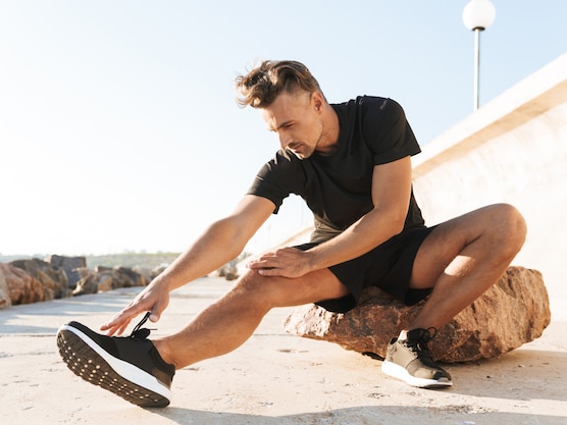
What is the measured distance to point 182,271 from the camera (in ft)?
7.30

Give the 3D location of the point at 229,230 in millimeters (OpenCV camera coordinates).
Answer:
(-219, 75, 2436)

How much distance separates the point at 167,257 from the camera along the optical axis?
2444 inches

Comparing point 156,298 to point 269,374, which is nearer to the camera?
point 156,298

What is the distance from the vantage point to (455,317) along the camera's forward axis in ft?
8.76

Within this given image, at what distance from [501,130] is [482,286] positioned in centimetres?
395

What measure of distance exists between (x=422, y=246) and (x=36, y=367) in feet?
5.81

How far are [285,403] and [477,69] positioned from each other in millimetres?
7778

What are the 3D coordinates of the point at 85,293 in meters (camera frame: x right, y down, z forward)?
(-3.80, 1.54, 11.41)

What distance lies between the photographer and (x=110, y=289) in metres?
13.8

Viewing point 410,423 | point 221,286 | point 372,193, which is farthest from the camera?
point 221,286

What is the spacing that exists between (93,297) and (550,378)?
353 inches

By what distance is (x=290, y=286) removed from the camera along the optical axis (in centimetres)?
233

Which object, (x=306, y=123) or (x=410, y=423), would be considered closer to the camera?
(x=410, y=423)

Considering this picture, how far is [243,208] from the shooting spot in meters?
2.55

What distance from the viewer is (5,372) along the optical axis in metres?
2.47

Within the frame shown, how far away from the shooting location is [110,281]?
13965mm

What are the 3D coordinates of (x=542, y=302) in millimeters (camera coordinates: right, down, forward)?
(1316, 457, 3050)

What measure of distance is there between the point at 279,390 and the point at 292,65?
4.24 ft

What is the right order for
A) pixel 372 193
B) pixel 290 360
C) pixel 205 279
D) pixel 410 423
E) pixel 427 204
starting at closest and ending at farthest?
pixel 410 423 → pixel 372 193 → pixel 290 360 → pixel 427 204 → pixel 205 279

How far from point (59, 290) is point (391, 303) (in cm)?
835

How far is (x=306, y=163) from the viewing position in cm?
262

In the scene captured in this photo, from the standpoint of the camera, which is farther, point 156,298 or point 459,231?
point 459,231
